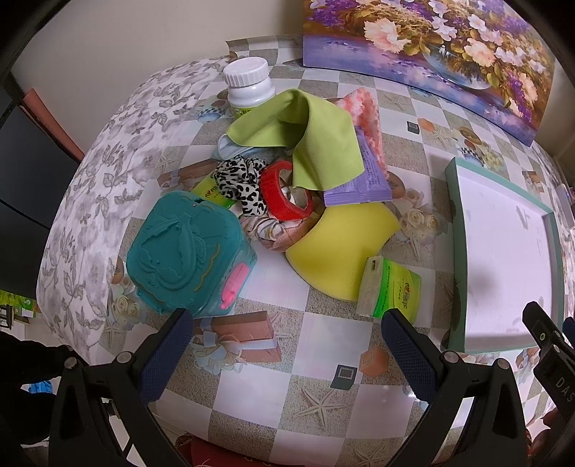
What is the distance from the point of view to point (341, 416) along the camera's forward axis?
15.7 centimetres

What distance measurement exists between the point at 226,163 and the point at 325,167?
0.088 m

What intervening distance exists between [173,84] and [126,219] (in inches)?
13.99

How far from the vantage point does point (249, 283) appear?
0.678ft

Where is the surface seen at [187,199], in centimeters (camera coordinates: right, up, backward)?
(-7.0, 3.4, -14.3)

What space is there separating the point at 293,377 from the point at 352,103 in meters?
0.275

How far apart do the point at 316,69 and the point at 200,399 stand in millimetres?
532

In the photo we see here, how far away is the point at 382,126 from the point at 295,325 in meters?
0.279

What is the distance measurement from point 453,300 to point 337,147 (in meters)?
0.193

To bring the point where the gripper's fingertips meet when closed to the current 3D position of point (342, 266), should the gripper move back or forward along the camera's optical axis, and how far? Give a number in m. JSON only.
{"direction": "forward", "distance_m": 0.041}

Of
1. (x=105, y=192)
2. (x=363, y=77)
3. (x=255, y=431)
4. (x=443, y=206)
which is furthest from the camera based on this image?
(x=363, y=77)

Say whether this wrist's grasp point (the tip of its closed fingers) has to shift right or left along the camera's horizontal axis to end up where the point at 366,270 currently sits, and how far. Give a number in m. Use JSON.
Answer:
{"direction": "right", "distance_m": 0.063}

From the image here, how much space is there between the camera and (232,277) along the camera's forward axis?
15.6 cm

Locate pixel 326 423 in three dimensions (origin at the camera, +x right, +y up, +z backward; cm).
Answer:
(3.8, -16.7, -15.7)

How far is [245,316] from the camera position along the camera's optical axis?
0.197 m

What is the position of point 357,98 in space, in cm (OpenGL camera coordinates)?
(7.3, 15.4, -18.2)

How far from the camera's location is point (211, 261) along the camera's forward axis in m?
0.127

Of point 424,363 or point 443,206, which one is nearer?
point 424,363

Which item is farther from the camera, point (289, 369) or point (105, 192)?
point (105, 192)

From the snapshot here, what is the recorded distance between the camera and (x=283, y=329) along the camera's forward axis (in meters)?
0.191

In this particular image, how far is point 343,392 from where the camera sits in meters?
0.166

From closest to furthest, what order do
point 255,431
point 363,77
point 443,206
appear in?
1. point 255,431
2. point 443,206
3. point 363,77

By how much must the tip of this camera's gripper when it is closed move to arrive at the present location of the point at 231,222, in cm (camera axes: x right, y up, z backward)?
(-3.5, 5.0, -0.6)

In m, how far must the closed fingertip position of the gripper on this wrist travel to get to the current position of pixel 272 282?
0.076

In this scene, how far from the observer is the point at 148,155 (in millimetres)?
280

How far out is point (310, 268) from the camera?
6.82 inches

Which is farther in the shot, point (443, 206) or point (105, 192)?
point (105, 192)
